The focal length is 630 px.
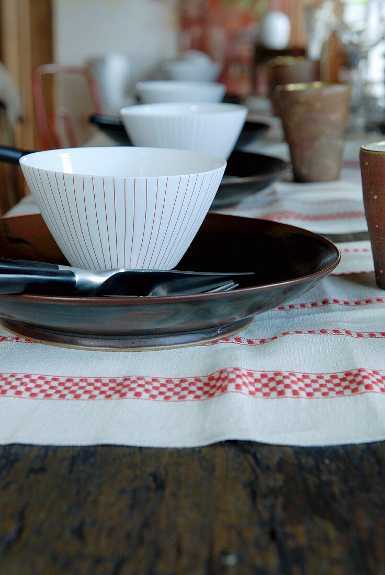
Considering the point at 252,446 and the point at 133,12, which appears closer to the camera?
the point at 252,446

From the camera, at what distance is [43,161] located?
447 mm

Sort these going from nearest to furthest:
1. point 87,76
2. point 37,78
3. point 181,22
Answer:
point 37,78
point 87,76
point 181,22

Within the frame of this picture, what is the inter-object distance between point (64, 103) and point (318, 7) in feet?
6.78

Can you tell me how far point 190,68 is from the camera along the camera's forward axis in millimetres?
1828

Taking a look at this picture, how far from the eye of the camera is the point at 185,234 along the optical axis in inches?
17.0

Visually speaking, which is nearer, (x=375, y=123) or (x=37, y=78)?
(x=375, y=123)

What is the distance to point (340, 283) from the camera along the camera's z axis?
1.68 feet

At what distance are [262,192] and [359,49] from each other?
729mm

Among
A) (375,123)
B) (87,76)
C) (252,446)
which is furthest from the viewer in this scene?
(87,76)

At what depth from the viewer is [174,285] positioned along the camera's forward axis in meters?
0.38

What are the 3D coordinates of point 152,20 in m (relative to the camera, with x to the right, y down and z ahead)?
(-0.23, -1.50, 3.56)

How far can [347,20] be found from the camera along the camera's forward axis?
1411 millimetres

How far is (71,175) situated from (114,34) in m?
3.55

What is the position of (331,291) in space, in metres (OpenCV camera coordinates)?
(0.11, 0.00, 0.49)

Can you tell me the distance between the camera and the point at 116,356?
1.22ft

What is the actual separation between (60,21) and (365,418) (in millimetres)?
3719

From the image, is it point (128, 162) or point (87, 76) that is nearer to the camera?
point (128, 162)

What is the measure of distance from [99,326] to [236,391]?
80 mm

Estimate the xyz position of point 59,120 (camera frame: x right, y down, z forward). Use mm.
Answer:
(-760, -958, 3631)

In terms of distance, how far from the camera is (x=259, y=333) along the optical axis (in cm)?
41

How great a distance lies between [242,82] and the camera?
133 inches

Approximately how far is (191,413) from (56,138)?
2.01 metres
